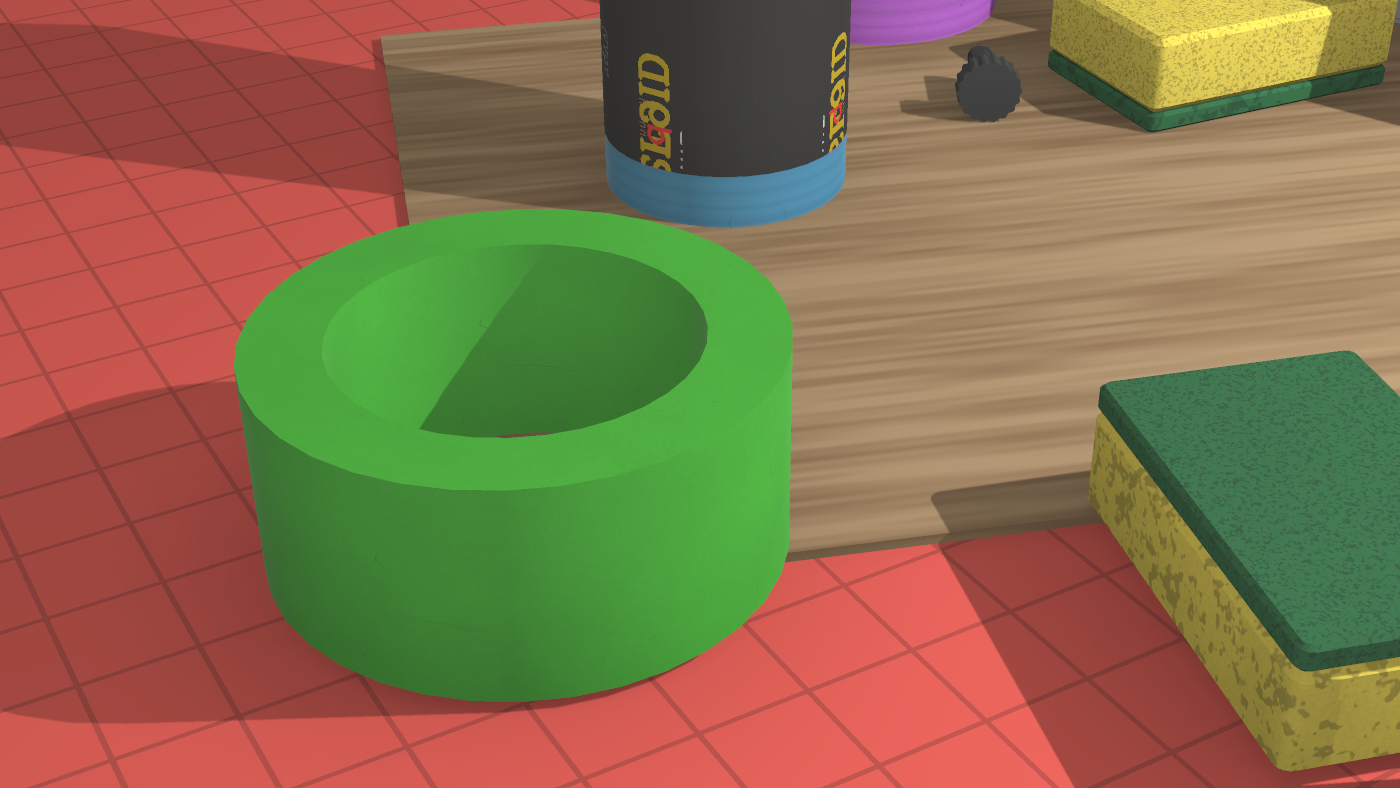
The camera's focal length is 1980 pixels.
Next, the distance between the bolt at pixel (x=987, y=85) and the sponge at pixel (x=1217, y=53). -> Looks like 3 inches.
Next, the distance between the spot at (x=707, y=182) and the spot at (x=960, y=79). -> Looks like 4 inches.
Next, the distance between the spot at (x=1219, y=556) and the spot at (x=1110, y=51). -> Looks like 11 inches.
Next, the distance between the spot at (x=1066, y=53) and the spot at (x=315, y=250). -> Looks like 10 inches.
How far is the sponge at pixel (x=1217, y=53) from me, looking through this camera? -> The camera is 23 inches from the sponge at pixel (x=1217, y=53).
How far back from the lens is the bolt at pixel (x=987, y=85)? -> It's about 23 inches away.
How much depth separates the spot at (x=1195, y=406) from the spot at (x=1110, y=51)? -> Estimated 8 inches.
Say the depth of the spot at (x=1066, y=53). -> It's about 24 inches away.
